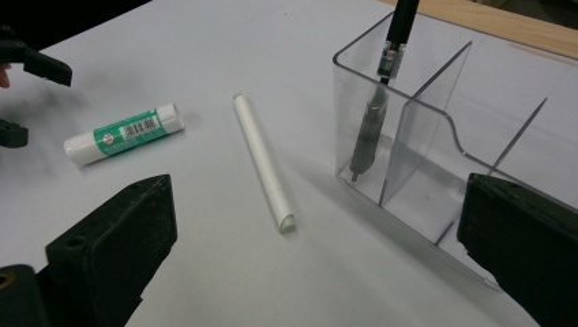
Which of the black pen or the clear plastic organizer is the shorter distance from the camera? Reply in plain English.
The black pen, it seems.
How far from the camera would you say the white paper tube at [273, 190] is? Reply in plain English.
Close to 21.6 centimeters.
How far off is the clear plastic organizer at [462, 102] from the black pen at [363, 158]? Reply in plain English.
approx 13.5 centimeters
